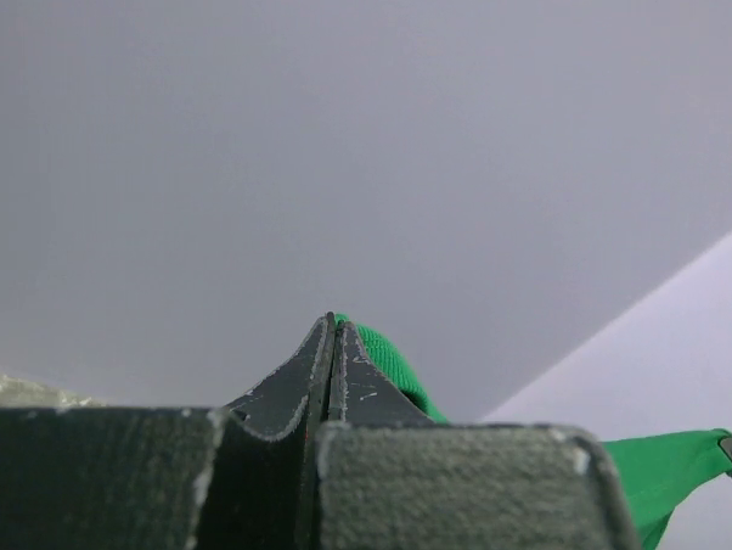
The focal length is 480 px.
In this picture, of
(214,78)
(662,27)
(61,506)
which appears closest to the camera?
(61,506)

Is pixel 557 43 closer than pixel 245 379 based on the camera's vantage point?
Yes

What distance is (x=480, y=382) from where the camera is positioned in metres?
0.94

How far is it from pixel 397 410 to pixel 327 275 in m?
0.59

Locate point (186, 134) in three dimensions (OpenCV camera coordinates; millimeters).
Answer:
(-189, -148, 495)

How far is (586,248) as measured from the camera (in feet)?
2.53

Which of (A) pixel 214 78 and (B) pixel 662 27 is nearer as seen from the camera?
(A) pixel 214 78

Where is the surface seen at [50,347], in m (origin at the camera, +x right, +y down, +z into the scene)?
(-0.418, 0.096, 0.616)

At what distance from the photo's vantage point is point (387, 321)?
758 mm

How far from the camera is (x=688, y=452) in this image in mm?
342

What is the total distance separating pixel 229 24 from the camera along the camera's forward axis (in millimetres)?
442

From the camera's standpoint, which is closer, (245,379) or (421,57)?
(421,57)

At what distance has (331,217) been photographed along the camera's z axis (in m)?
0.61

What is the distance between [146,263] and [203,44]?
26.9cm

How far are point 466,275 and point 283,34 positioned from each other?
434mm

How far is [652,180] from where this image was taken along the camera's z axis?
0.71 m

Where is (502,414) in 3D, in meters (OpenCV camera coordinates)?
(0.276, 0.281, 0.963)

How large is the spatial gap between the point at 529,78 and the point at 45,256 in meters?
0.60

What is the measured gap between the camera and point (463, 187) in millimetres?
632

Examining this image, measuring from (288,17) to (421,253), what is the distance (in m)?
0.35

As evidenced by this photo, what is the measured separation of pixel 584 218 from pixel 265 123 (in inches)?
19.51

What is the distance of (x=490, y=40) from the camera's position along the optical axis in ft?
1.70

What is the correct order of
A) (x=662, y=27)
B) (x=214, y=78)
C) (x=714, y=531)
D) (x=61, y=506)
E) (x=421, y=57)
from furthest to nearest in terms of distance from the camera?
(x=714, y=531)
(x=662, y=27)
(x=421, y=57)
(x=214, y=78)
(x=61, y=506)
